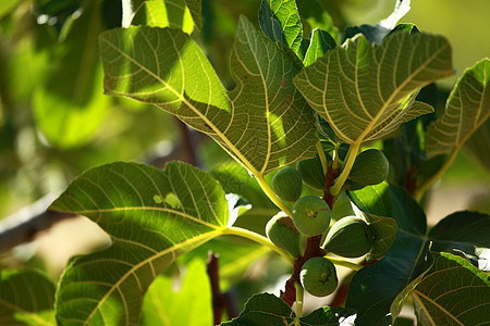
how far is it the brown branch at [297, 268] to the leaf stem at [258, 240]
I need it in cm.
4.1 cm.
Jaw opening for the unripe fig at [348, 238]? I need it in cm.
3.1 cm.
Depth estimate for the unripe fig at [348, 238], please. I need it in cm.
53.4 cm.
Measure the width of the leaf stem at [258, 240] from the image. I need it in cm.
0.6 cm.
